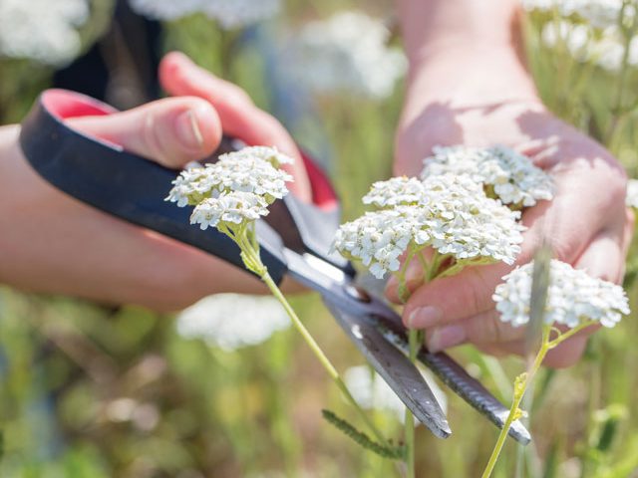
**Question:** Give me the longest visible dimension of the pair of scissors.
[a] 21.7 cm
[b] 46.7 cm
[c] 10.1 cm
**Answer:** [a] 21.7 cm

**Question:** how far is the green flower stem at <263, 273> from the stainless steel blade at <392, 339> in real life
[a] 3.6 cm
[b] 7.7 cm
**Answer:** [b] 7.7 cm

**Question:** I want to know how far the pair of scissors is from the camera.
[a] 28.5 cm
[b] 54.5 cm
**Answer:** [b] 54.5 cm

**Question:** How long would the black scissor handle at <119, 177> be if I held it up to a ruler?
[a] 1.1 cm
[b] 11.0 cm
[c] 2.4 cm
[d] 5.1 cm
**Answer:** [b] 11.0 cm

**Question:** The green flower stem at <263, 273> is how far from the camera?
[a] 45.9 cm
[b] 91.2 cm
**Answer:** [a] 45.9 cm

**Question:** Distance of the black scissor handle at <119, 177> from the lens?
[a] 34.3 cm
[b] 83.8 cm
[c] 131.1 cm
[d] 53.6 cm
**Answer:** [d] 53.6 cm

